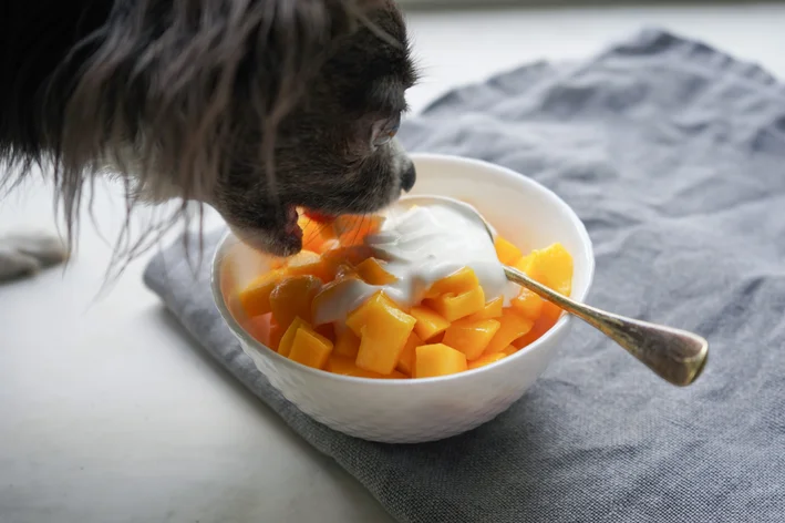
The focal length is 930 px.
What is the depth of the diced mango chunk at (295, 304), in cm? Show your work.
Edge pixels: (286, 278), (286, 327)
True size parallel to the image plane ≈ 1.9 cm
Apparent size = 327 - 278 = 49 px
Depth = focal length × true size / apparent size = 930 × 1.9 / 49 = 36.1 cm
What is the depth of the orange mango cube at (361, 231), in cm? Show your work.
Edge pixels: (332, 225), (382, 223)
True size parallel to the image plane ≈ 2.1 cm
Apparent size = √((382 - 332)² + (225 - 223)²) = 50 px
Depth = focal length × true size / apparent size = 930 × 2.1 / 50 = 39.1 cm
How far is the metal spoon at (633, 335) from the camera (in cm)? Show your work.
Edge pixels: (401, 198), (702, 371)
True size parallel to the image plane ≈ 11.8 cm
Apparent size = √((702 - 401)² + (371 - 198)²) = 347 px
Depth = focal length × true size / apparent size = 930 × 11.8 / 347 = 31.6 cm
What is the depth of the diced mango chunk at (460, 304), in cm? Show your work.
Edge pixels: (433, 308), (482, 290)
True size parallel to the image plane ≈ 2.0 cm
Apparent size = √((482 - 433)² + (308 - 290)²) = 52 px
Depth = focal length × true size / apparent size = 930 × 2.0 / 52 = 35.8 cm
